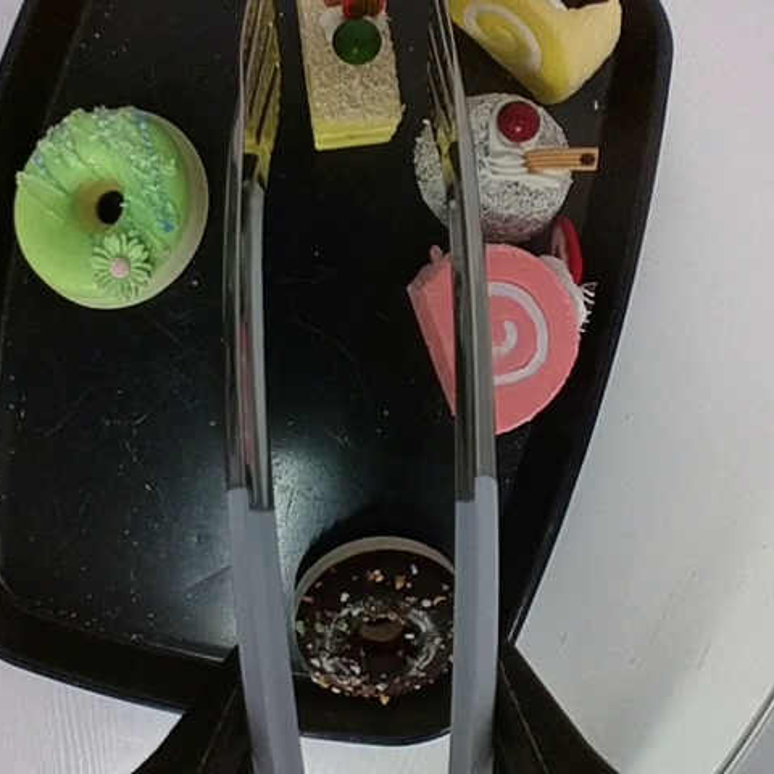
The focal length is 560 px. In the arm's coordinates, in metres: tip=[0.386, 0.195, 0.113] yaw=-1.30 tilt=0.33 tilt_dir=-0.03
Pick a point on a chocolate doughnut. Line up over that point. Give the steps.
Chocolate doughnut: pixel (378, 626)
Where the gripper would land: (342, 481)
Offset right in the image ~ 0.010 m
Offset up in the image ~ -0.049 m
Image right, in the arm's axes = (cos(yaw), sin(yaw)) = (cos(-1.30), sin(-1.30)) = (0.267, -0.964)
Image up, in the arm's axes = (-sin(yaw), cos(yaw)) = (0.964, 0.267)
Move = offset right * image right + offset up * image up = 0.010 * (0.267, -0.964) + (-0.049) * (0.964, 0.267) = (-0.045, -0.023) m
Target = tip + move = (0.386, 0.195) + (-0.045, -0.023) = (0.341, 0.172) m
Length of the move = sqrt((-0.045)**2 + (-0.023)**2) = 0.051 m
Lined up before the move (within 0.02 m)? 0.051 >= 0.02, so no
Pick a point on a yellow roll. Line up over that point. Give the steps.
Yellow roll: pixel (542, 33)
Where the gripper would land: (342, 481)
Offset right in the image ~ 0.065 m
Offset up in the image ~ 0.156 m
Image right, in the arm's axes = (cos(yaw), sin(yaw)) = (cos(-1.30), sin(-1.30)) = (0.267, -0.964)
Image up, in the arm's axes = (-sin(yaw), cos(yaw)) = (0.964, 0.267)
Move = offset right * image right + offset up * image up = 0.065 * (0.267, -0.964) + 0.156 * (0.964, 0.267) = (0.168, -0.021) m
Target = tip + move = (0.386, 0.195) + (0.168, -0.021) = (0.554, 0.174) m
Length of the move = sqrt(0.168**2 + (-0.021)**2) = 0.169 m
Lined up before the move (within 0.02 m)? 0.169 >= 0.02, so no
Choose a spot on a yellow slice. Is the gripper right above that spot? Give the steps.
Yellow slice: pixel (345, 74)
Where the gripper would land: (342, 481)
Offset right in the image ~ 0.003 m
Offset up in the image ~ 0.137 m
Image right, in the arm's axes = (cos(yaw), sin(yaw)) = (cos(-1.30), sin(-1.30)) = (0.267, -0.964)
Image up, in the arm's axes = (-sin(yaw), cos(yaw)) = (0.964, 0.267)
Move = offset right * image right + offset up * image up = 0.003 * (0.267, -0.964) + 0.137 * (0.964, 0.267) = (0.133, 0.034) m
Target = tip + move = (0.386, 0.195) + (0.133, 0.034) = (0.519, 0.229) m
Length of the move = sqrt(0.133**2 + 0.034**2) = 0.137 m
Lined up (within 0.02 m)? 0.137 >= 0.02, so no
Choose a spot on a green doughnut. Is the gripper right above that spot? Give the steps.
Green doughnut: pixel (110, 202)
Where the gripper would land: (342, 481)
Offset right in the image ~ -0.080 m
Offset up in the image ~ 0.106 m
Image right, in the arm's axes = (cos(yaw), sin(yaw)) = (cos(-1.30), sin(-1.30)) = (0.267, -0.964)
Image up, in the arm's axes = (-sin(yaw), cos(yaw)) = (0.964, 0.267)
Move = offset right * image right + offset up * image up = -0.080 * (0.267, -0.964) + 0.106 * (0.964, 0.267) = (0.081, 0.105) m
Target = tip + move = (0.386, 0.195) + (0.081, 0.105) = (0.467, 0.300) m
Length of the move = sqrt(0.081**2 + 0.105**2) = 0.133 m
Lined up (within 0.02 m)? 0.133 >= 0.02, so no
